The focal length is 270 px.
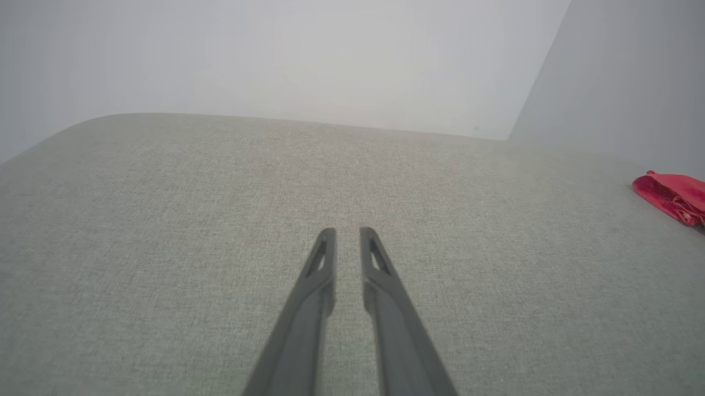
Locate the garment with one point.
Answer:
[668,194]

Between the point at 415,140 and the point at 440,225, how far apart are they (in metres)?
0.202

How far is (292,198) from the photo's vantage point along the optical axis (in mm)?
267

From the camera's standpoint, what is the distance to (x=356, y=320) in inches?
7.09

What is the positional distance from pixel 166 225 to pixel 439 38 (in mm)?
617

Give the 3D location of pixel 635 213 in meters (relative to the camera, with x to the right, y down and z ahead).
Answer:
(0.355, 0.033, 0.318)

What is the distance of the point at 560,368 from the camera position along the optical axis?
6.76 inches

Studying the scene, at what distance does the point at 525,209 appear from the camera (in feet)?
0.949

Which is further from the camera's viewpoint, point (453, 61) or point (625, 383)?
point (453, 61)

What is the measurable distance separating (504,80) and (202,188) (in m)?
0.699

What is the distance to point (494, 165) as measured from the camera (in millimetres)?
368

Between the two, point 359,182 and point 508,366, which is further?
point 359,182

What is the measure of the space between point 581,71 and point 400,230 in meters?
0.713

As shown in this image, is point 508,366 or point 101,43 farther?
point 101,43

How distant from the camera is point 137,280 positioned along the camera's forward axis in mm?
184

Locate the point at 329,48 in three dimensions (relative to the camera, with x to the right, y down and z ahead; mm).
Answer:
(-48, -299, 575)

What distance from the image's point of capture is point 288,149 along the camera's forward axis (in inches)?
13.74

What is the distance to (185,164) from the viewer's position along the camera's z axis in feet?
0.990
